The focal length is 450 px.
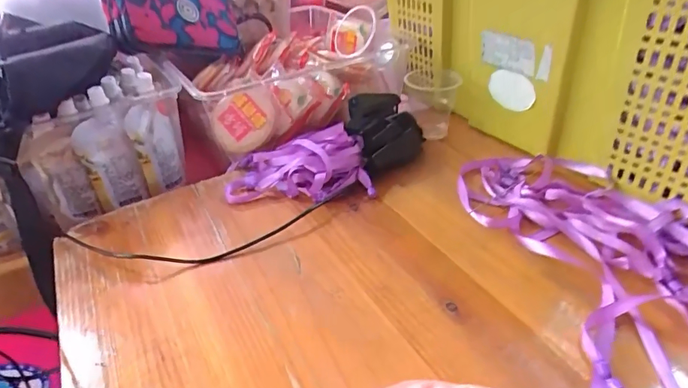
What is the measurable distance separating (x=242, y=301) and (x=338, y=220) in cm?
12.9

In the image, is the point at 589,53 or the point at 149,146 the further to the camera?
the point at 149,146

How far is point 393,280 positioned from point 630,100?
26.9cm

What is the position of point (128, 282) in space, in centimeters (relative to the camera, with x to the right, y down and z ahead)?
(-19.3, 7.9, 40.3)

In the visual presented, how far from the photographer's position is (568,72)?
0.453 m

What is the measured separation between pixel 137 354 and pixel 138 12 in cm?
44.4

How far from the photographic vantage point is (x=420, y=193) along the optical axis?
1.545 ft

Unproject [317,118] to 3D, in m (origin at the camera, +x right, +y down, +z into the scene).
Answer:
(-0.036, -0.101, 0.600)

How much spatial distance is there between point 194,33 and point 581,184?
54.7cm

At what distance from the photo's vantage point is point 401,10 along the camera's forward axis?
631 mm

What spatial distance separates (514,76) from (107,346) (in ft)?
1.628

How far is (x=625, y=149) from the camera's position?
42.8 centimetres

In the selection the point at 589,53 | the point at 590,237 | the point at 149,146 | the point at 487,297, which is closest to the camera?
the point at 487,297

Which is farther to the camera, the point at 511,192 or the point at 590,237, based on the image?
the point at 511,192

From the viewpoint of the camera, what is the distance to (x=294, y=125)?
1.964 feet

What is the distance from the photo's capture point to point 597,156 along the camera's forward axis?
49.8 cm

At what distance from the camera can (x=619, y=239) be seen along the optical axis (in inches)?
15.03

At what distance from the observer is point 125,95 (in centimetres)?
54.2

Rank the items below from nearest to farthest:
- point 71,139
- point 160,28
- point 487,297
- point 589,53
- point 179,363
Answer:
point 179,363, point 487,297, point 589,53, point 71,139, point 160,28

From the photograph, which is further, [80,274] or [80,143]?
[80,143]

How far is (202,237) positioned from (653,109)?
42.2cm

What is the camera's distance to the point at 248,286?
38.0 cm

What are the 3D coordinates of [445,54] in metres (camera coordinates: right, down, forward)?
(0.137, -0.189, 0.607)
